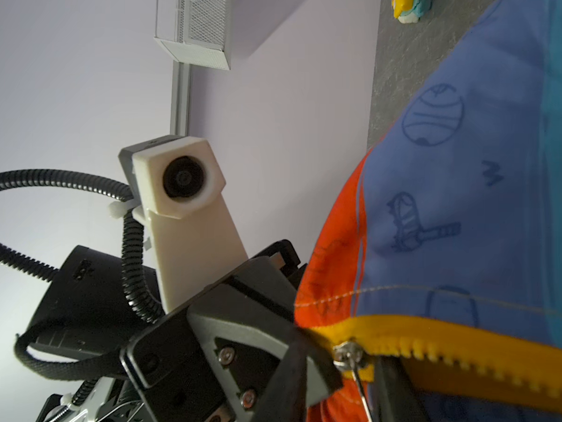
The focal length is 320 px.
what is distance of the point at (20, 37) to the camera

Around 25.5 inches.

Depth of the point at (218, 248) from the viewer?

Around 6.7 inches.

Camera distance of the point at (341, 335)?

Around 3.5 inches.

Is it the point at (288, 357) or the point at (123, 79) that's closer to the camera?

The point at (288, 357).

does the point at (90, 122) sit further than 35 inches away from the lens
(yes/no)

No.

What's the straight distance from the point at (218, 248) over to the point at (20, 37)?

Around 28.4 inches.

